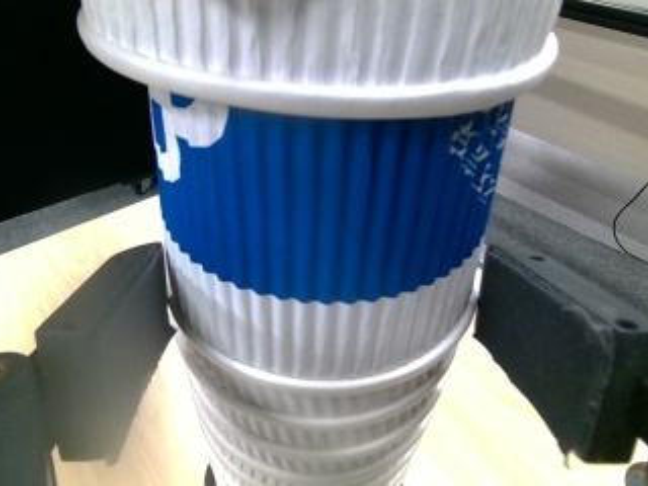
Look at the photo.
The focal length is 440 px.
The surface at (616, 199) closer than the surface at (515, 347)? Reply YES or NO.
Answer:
NO
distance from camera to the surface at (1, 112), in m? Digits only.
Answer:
0.979
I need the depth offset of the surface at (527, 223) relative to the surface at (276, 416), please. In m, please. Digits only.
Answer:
1.500
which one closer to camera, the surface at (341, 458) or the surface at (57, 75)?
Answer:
surface at (341, 458)
